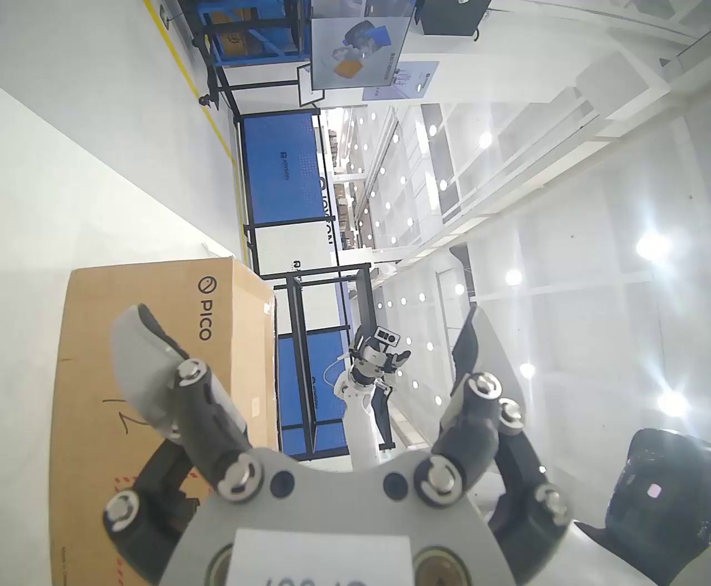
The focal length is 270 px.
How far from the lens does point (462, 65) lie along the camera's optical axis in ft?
9.564

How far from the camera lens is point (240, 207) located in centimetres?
313.4

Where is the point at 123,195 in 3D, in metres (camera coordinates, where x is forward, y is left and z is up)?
(0.336, 0.285, 0.136)

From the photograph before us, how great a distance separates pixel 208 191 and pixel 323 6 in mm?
1656

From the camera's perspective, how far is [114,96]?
1.250 m

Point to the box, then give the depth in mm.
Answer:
(111, 300), 244 mm

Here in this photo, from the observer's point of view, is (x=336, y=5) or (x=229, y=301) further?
(x=336, y=5)

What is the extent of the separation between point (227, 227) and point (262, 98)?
5.568 ft

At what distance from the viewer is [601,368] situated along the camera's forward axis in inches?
138.77

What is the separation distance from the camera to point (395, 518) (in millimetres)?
53

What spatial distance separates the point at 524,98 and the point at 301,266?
383.0 centimetres

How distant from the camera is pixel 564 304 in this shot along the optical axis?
403.5 cm

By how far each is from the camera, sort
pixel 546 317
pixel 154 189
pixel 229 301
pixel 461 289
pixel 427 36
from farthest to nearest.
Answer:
pixel 461 289 > pixel 546 317 > pixel 427 36 > pixel 154 189 > pixel 229 301

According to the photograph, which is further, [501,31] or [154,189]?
[501,31]

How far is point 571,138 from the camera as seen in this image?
3.579 meters

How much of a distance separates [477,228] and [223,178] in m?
5.077

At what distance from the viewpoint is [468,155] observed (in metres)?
5.129

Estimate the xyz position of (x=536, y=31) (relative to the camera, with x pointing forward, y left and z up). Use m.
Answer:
(2.774, -2.315, 3.126)
